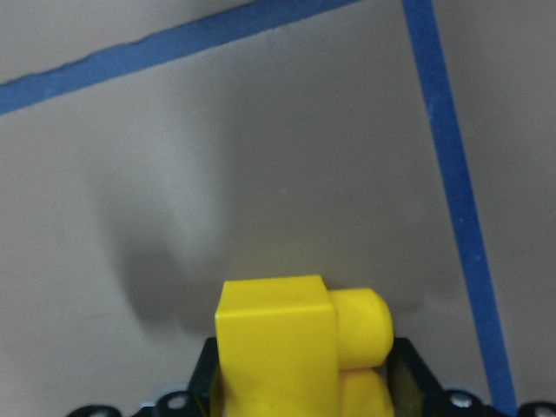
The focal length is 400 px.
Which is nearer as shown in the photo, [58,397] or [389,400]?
[389,400]

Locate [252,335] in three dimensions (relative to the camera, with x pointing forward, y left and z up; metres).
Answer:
(0.122, 0.008, -0.038)

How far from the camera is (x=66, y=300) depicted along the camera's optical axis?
0.506 ft

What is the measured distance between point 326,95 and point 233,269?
0.073 m

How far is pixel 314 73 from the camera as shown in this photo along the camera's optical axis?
0.142 metres

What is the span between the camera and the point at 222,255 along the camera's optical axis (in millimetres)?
152

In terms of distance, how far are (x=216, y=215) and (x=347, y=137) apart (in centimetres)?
5.6

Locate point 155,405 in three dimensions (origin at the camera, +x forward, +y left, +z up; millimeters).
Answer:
(108, 33, -52)

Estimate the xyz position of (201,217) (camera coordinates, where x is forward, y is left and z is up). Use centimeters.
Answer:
(15.0, 2.9, -0.3)

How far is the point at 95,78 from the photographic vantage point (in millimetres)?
140

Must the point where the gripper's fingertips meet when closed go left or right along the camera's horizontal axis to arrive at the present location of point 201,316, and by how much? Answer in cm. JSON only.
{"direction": "left", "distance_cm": 4.3}

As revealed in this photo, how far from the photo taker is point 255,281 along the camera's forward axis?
15.0 centimetres

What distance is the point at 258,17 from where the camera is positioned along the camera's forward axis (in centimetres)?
13.8

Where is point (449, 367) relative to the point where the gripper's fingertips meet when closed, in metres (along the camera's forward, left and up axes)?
(0.003, -0.056, -0.006)

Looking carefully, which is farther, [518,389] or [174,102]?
[518,389]

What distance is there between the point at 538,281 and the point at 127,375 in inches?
6.55

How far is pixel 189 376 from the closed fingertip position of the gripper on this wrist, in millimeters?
49

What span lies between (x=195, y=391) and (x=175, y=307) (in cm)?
4.5

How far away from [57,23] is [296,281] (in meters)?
0.122

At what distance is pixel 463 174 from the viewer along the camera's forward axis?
5.87 inches

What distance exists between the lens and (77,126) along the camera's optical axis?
14.3 cm

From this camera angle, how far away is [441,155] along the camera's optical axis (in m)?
0.148

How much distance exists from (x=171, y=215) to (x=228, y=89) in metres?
0.050

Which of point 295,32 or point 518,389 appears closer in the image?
point 295,32
